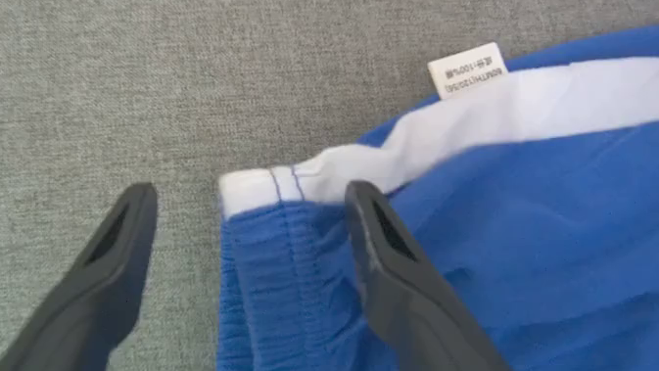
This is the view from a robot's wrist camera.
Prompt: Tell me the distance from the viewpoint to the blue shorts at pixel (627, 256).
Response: 14.5 cm

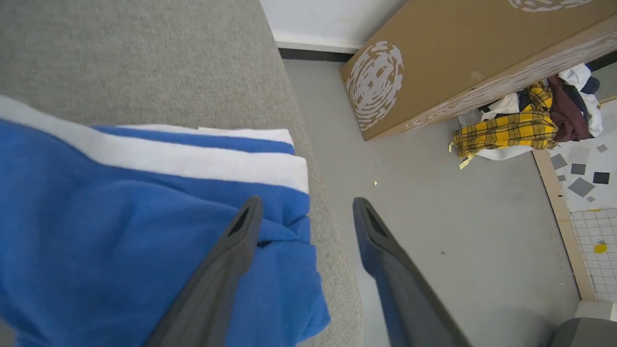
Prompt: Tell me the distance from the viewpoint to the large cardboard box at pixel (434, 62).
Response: 53.1 cm

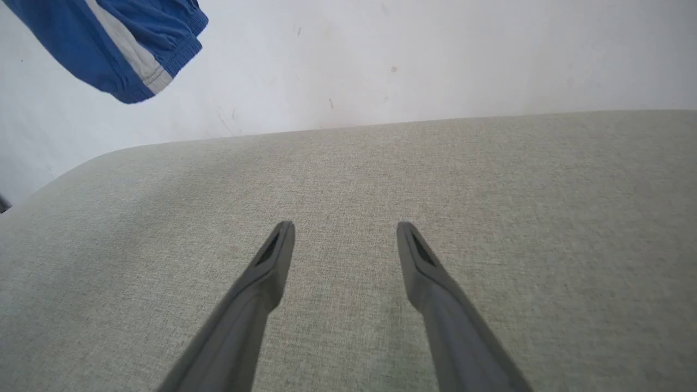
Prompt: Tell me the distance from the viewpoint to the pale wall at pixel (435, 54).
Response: 42.9 cm

